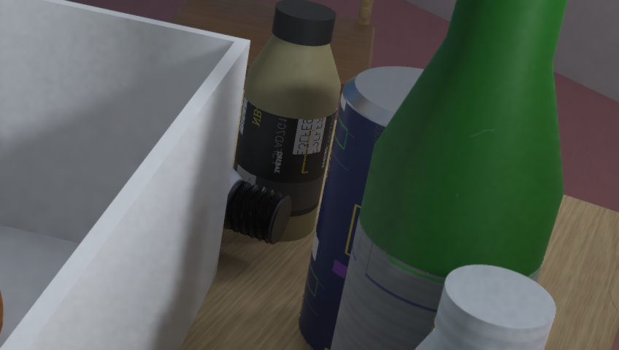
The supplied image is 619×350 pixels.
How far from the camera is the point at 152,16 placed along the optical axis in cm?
360.6

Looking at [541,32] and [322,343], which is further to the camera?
[322,343]

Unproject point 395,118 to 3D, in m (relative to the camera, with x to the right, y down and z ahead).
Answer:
(0.026, -0.017, 0.315)

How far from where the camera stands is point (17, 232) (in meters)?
0.50

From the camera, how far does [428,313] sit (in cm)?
31.1

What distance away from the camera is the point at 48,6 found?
0.45m

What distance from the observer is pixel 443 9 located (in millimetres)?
4142

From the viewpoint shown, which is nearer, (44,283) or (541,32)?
(541,32)

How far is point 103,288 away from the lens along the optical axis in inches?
11.52

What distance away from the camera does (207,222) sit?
44.2 cm

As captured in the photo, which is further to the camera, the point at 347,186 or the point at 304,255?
the point at 304,255

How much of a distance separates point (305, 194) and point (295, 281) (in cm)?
4.8

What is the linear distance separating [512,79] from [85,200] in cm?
25.8

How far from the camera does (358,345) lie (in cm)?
33.1

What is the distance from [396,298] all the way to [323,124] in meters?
0.21

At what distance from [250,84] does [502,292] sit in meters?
0.26

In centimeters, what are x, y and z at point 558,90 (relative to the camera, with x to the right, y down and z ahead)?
(86.8, -29.6, 361.5)
